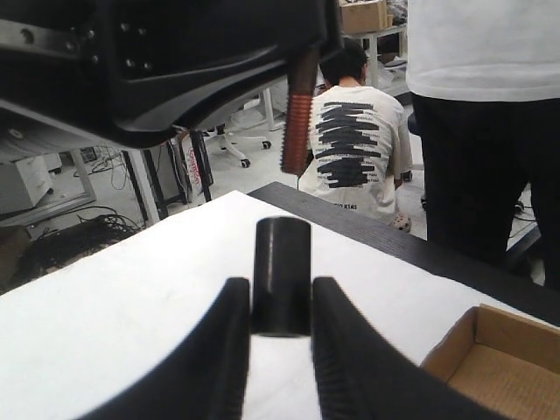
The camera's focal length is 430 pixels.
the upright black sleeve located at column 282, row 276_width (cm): 1.6
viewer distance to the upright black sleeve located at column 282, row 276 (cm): 11.5
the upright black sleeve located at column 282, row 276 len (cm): 3.2
